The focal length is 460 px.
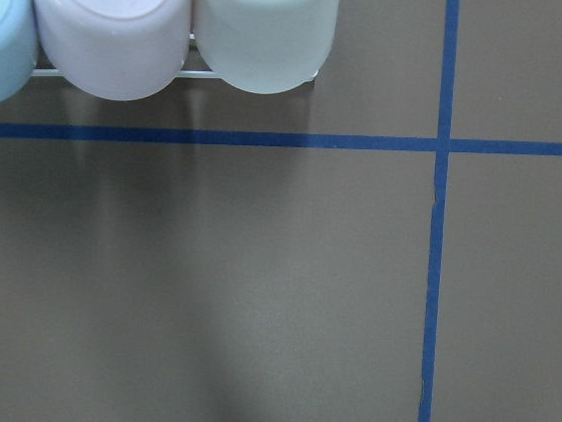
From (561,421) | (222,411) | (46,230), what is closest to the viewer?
(46,230)

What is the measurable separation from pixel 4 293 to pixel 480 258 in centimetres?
35.2

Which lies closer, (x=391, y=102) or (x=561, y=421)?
(x=391, y=102)

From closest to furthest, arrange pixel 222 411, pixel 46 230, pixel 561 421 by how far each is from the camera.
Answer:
pixel 46 230
pixel 222 411
pixel 561 421

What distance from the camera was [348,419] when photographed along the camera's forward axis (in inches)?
14.12

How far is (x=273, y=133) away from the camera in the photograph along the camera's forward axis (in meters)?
0.334

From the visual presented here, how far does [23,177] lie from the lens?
32.4cm

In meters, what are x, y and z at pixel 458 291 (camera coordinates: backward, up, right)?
(-0.356, -0.062, 0.137)

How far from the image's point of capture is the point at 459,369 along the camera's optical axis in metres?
0.362

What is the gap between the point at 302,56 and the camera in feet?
0.705

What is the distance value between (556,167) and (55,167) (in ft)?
1.213

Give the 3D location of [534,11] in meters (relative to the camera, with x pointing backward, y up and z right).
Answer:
(-0.342, 0.147, 0.187)

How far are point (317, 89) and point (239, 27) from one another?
15.4 centimetres

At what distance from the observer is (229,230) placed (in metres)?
0.339

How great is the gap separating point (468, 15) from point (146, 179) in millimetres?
261

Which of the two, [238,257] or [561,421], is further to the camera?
[561,421]

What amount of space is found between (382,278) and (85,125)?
24.1 centimetres

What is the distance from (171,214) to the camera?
1.097 ft

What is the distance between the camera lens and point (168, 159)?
1.086 ft

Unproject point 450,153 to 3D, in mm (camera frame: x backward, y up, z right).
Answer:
(-346, 43, 126)

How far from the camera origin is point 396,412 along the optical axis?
1.185 ft

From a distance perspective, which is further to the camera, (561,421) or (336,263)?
(561,421)

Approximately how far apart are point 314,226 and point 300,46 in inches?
6.39
